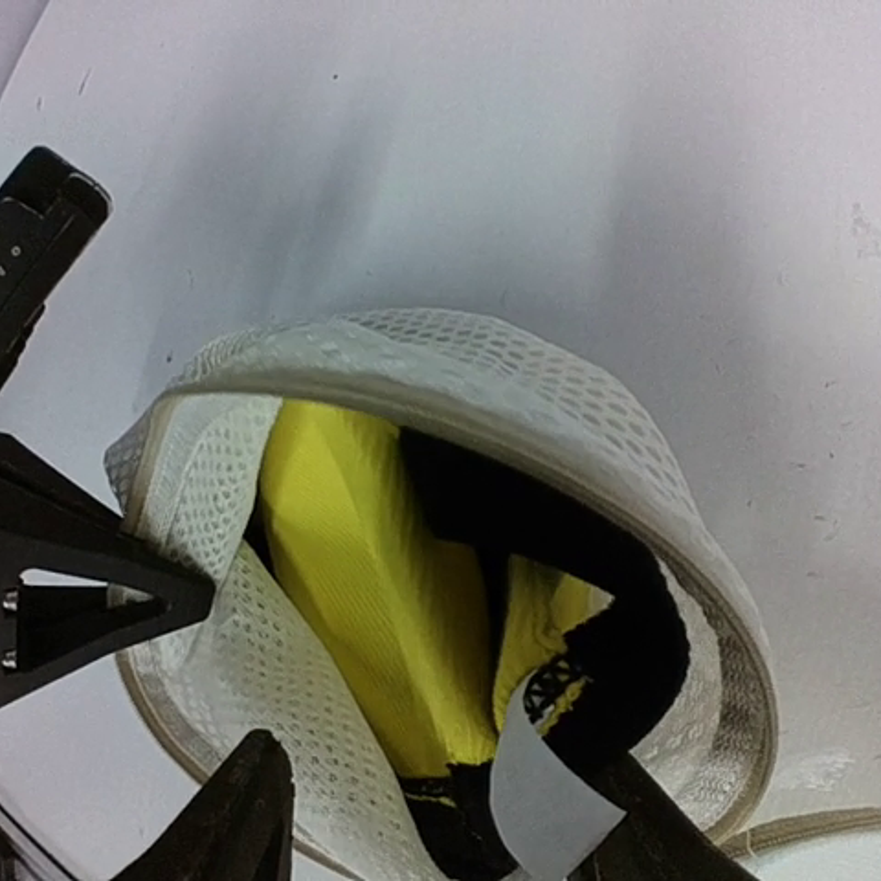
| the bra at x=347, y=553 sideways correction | 1.9 cm to the left |
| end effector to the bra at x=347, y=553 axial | 6.4 cm |
